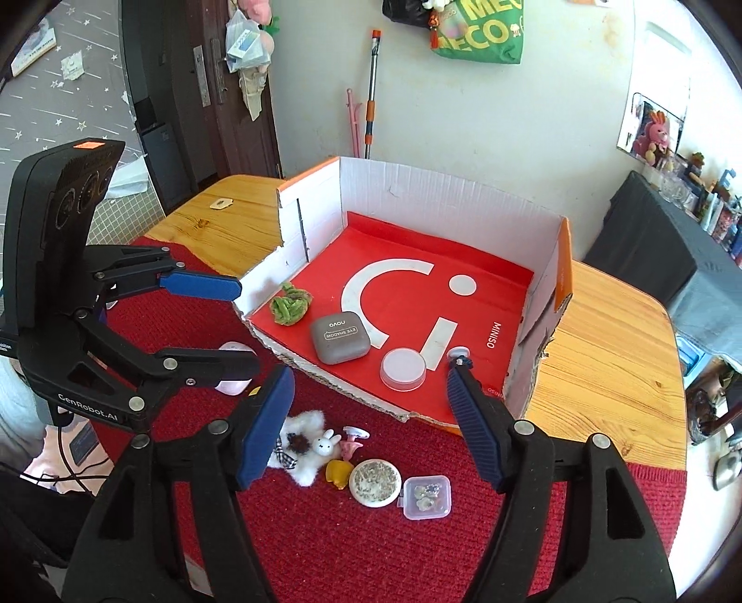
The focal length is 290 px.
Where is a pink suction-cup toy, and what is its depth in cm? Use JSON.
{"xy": [351, 441], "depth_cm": 19.5}
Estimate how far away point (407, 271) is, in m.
0.345
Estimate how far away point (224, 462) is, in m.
0.063
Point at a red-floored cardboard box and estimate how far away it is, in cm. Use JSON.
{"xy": [440, 205], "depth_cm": 31.7}
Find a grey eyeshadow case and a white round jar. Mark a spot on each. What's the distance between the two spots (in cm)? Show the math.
Grey eyeshadow case: at (339, 337), depth ≈ 25.2 cm
White round jar: at (402, 369), depth ≈ 23.8 cm
Gap across the image ≈ 6.0 cm
Depth gap = 25.2 - 23.8 = 1.4 cm
Straight-line distance = sqrt(gap across the image^2 + depth gap^2) = sqrt(6.0^2 + 1.4^2) = 6.2 cm
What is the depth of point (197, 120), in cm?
195.8
